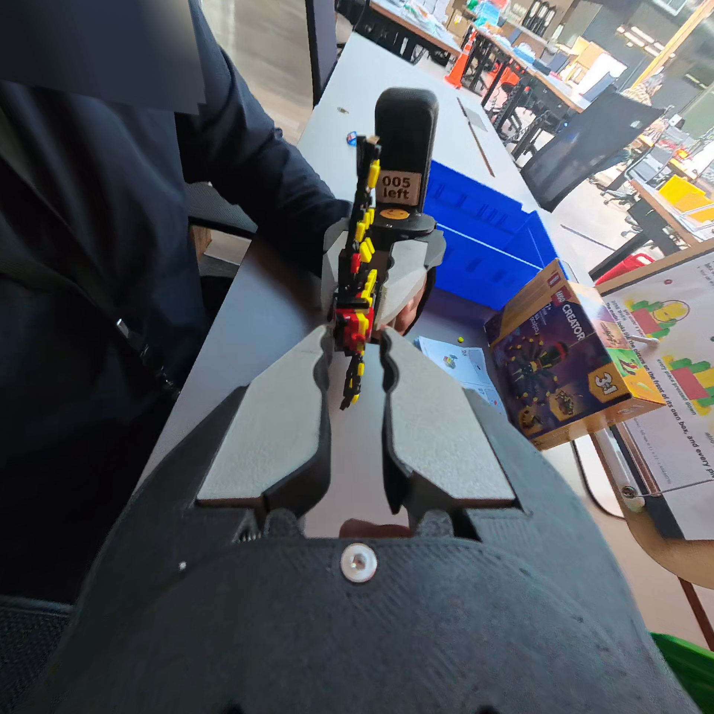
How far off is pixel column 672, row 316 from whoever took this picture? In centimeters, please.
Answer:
roughly 34.8 cm
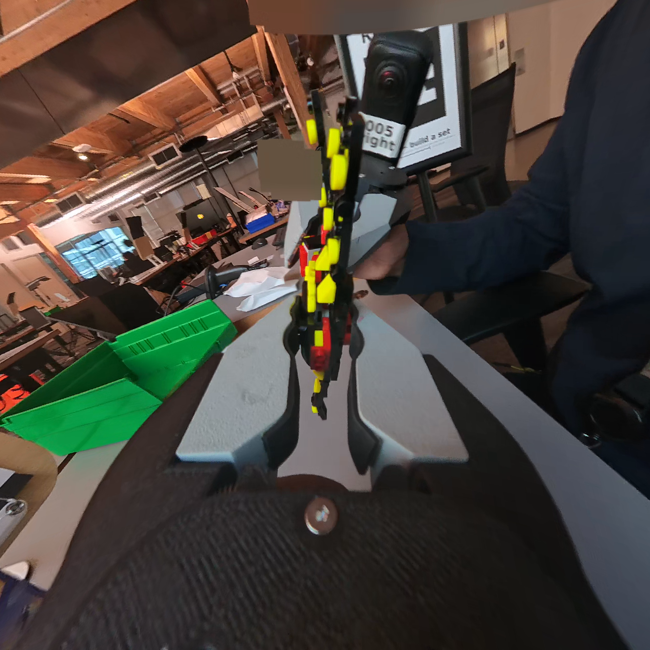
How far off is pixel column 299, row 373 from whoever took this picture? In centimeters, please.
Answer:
roughly 36.6 cm
